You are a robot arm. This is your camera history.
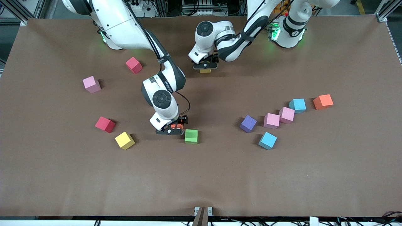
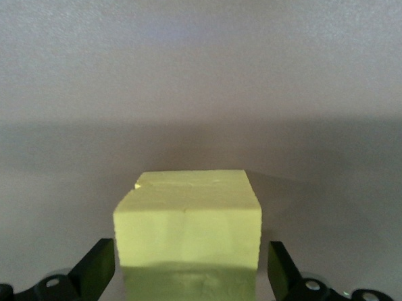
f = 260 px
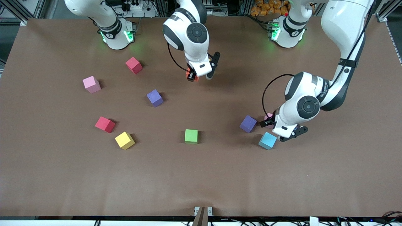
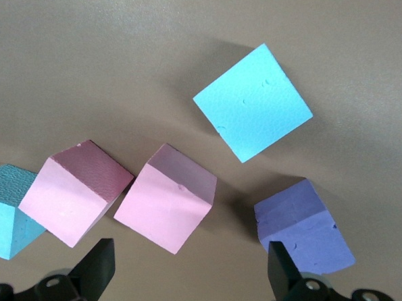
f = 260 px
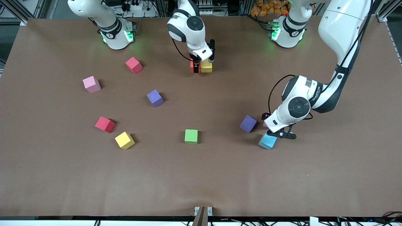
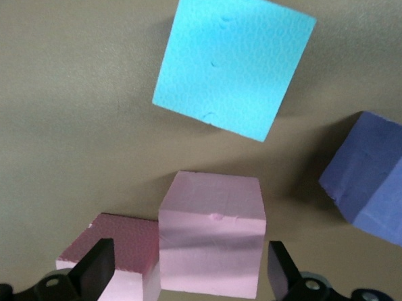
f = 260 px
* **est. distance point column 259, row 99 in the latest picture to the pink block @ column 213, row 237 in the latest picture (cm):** 8.2
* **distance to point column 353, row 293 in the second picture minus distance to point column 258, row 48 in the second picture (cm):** -4.3
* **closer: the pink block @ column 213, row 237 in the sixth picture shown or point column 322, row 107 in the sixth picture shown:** pink block @ column 213, row 237 in the sixth picture shown
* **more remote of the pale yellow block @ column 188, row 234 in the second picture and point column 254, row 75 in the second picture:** point column 254, row 75 in the second picture
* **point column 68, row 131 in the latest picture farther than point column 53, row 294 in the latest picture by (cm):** 11.1
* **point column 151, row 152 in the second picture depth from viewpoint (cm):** 15.9
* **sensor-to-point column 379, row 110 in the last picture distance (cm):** 17.6
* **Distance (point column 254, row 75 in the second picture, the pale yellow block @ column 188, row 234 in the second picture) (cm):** 9.1
